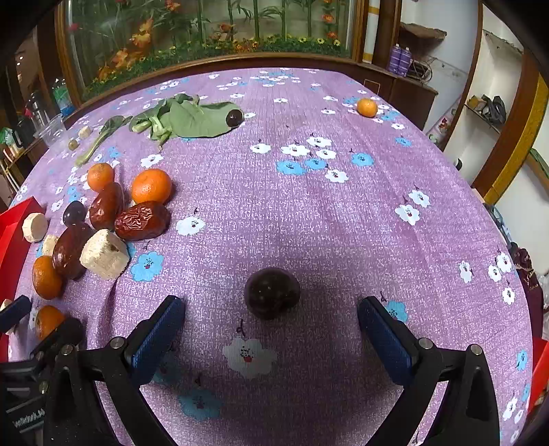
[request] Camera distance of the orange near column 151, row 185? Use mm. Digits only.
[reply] 137
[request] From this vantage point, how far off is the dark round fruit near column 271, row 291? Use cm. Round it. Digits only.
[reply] 10
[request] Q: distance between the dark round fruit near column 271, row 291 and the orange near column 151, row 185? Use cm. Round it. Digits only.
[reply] 12
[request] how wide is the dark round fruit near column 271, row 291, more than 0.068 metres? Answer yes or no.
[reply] no
